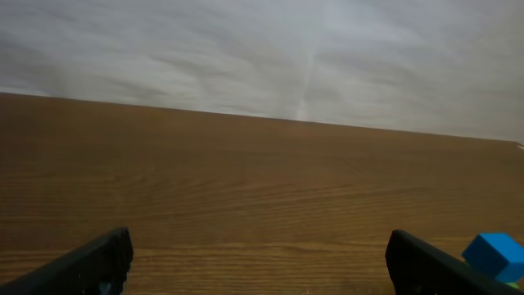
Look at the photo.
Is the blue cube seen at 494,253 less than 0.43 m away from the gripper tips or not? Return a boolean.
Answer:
True
